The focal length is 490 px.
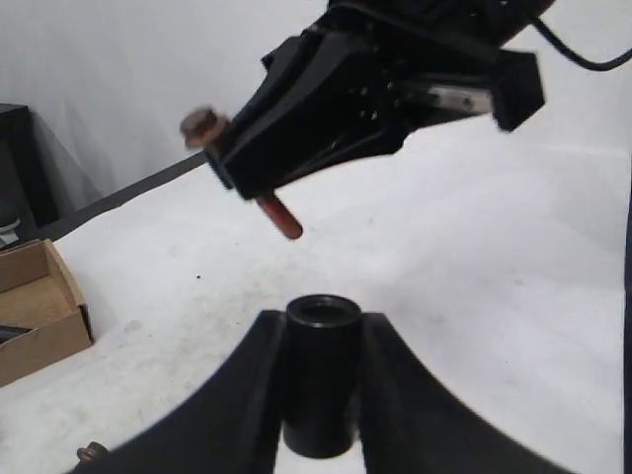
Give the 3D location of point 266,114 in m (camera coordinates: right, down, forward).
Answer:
(-0.020, -0.041, 0.196)

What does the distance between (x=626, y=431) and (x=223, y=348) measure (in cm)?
28.2

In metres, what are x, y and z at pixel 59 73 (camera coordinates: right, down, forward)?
(-0.636, -0.353, 1.218)

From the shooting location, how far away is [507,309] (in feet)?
1.340

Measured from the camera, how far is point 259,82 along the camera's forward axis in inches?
36.97

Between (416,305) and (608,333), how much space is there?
145mm

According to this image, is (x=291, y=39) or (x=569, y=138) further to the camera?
(x=569, y=138)

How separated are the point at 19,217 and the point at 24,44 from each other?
0.508 metres

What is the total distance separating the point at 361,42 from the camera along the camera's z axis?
182 millimetres

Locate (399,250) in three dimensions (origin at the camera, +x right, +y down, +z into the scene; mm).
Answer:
(86, 36, 508)

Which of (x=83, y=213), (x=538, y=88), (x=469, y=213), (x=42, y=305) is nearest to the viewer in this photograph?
(x=538, y=88)

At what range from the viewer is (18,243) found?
1.958 ft

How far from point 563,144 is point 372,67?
638 millimetres

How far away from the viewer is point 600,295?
414mm

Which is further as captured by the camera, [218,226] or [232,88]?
[232,88]

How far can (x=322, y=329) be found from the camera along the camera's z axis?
10.3 centimetres

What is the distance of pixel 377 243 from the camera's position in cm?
52.3

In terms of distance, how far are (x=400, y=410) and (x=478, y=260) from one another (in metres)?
0.428

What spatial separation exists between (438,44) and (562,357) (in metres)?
0.277

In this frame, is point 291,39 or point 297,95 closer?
point 297,95

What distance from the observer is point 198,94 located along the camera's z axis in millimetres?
1031

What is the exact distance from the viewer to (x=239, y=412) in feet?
0.240

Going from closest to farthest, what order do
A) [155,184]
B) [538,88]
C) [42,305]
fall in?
1. [538,88]
2. [42,305]
3. [155,184]
